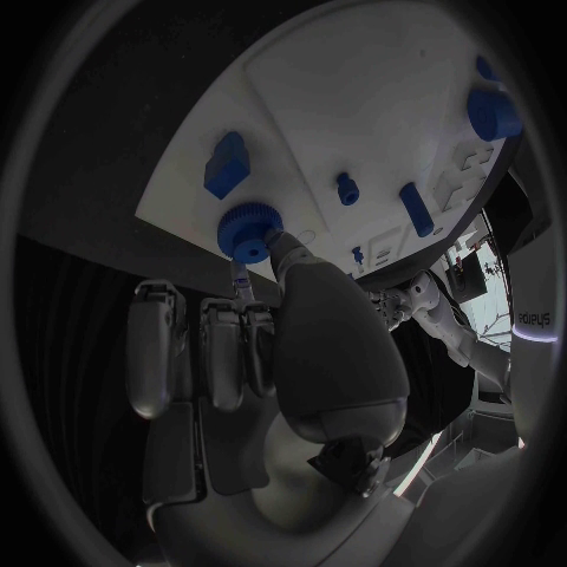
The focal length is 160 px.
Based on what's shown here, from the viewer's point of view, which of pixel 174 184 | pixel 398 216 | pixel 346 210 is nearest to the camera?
pixel 174 184

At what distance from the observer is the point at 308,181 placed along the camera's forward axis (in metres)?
0.093

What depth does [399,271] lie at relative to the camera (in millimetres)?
420

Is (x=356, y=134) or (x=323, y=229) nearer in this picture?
(x=356, y=134)

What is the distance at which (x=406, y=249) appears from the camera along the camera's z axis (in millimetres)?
257

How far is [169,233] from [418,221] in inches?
8.51

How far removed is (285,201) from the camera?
0.124 meters

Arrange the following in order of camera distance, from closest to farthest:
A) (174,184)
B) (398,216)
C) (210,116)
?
(210,116)
(174,184)
(398,216)

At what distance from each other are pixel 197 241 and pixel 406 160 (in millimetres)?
187

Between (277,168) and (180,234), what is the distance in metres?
0.097

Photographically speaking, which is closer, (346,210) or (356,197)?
(356,197)

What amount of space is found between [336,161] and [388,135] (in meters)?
0.037

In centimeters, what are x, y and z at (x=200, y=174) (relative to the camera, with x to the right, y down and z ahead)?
(-5.1, -5.6, 8.6)

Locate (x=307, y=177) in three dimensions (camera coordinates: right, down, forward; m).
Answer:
(0.017, -0.052, 0.090)

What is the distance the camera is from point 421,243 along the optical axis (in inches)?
9.80

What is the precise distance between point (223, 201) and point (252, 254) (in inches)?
1.85

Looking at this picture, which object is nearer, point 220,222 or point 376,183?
point 376,183

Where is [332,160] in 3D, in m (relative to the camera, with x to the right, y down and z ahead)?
(0.032, -0.059, 0.081)

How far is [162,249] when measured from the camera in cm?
13.8

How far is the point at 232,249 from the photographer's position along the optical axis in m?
0.137

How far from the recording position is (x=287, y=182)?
108 mm

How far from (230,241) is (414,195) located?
0.160 m

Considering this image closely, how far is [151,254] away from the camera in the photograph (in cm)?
13.9
